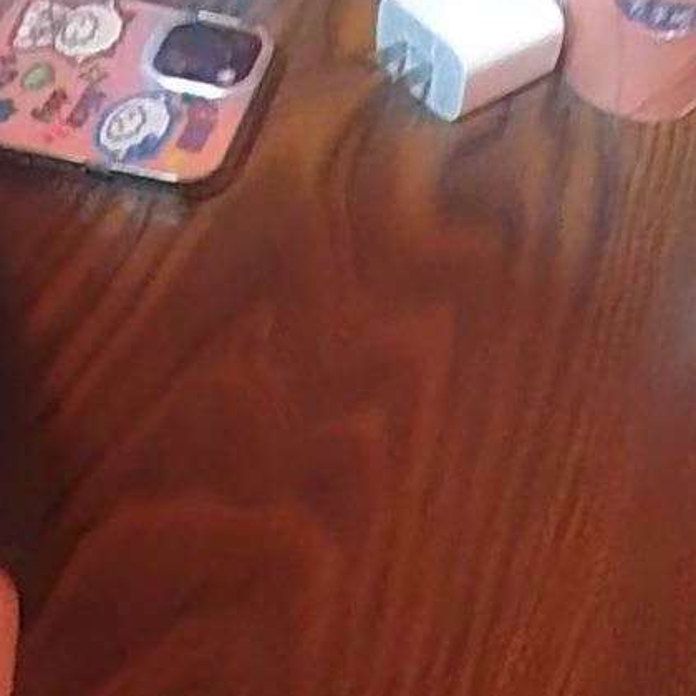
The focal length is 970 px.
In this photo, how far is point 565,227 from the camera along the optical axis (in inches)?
10.74

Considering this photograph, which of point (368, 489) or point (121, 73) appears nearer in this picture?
point (368, 489)

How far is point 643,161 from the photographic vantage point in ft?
0.944

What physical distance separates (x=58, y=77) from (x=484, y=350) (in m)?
0.151

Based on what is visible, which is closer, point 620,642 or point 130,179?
point 620,642

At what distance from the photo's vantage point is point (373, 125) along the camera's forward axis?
286 mm

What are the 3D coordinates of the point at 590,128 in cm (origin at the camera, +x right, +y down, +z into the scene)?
(7.6, -6.8, 29.6)

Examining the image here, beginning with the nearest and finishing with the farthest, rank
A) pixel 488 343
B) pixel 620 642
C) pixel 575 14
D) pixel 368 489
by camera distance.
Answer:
pixel 620 642 < pixel 368 489 < pixel 488 343 < pixel 575 14

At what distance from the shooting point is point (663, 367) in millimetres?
247

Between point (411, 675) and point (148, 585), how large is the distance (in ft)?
0.197

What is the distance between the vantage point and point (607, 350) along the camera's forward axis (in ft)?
0.818

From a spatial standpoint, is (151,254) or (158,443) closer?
(158,443)

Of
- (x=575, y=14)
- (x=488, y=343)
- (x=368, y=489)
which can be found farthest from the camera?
(x=575, y=14)

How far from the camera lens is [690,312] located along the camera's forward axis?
25.7 cm

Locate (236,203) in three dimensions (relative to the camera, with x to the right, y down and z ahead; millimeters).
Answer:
(-31, -40, 271)

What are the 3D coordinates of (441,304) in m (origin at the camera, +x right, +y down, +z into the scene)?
(0.025, -0.012, 0.253)

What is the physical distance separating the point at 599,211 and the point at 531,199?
2.0cm

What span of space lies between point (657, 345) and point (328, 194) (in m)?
0.098

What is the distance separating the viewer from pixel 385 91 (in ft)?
0.955

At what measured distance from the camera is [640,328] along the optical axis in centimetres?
25.4

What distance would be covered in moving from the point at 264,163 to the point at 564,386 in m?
0.107

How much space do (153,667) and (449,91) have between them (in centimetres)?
17.8

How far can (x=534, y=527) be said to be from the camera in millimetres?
222
